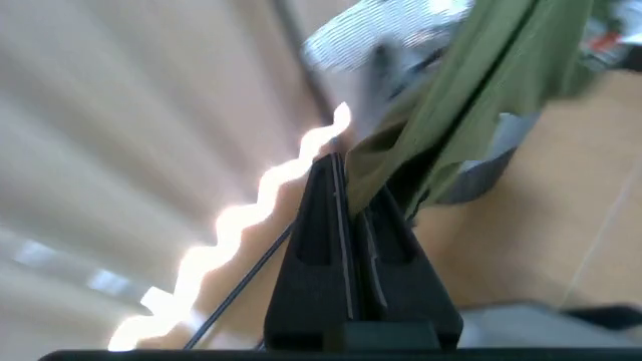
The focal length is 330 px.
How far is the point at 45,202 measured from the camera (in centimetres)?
63.1

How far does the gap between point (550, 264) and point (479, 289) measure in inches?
6.71

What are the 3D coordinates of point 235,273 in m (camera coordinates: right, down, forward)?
(-0.233, 0.265, 0.938)

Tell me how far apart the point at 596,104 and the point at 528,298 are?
2.021 feet

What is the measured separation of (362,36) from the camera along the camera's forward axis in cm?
74.0

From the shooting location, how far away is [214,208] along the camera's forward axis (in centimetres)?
93.4

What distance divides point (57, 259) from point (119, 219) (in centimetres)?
13.5

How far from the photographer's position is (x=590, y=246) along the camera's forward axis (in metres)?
0.752

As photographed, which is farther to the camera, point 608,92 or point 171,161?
point 608,92

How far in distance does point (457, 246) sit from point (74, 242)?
87.0 cm

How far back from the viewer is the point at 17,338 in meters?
0.710

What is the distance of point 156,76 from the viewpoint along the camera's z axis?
2.176 ft

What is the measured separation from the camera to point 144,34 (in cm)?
62.4

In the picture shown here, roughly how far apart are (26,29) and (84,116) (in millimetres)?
158

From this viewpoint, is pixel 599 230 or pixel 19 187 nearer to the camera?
pixel 19 187

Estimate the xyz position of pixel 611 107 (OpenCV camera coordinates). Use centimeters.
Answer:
(82.2, -20.1, 92.0)

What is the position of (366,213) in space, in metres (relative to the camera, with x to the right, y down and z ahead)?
(0.014, 0.009, 0.094)

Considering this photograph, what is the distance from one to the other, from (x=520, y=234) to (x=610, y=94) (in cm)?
52.9

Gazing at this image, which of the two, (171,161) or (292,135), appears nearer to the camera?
(171,161)

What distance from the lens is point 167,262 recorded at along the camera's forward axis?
0.889 m

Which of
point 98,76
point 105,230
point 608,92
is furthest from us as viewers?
point 608,92

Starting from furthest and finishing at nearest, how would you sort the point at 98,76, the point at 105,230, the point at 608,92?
1. the point at 608,92
2. the point at 105,230
3. the point at 98,76

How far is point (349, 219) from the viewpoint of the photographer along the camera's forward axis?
9.4 cm
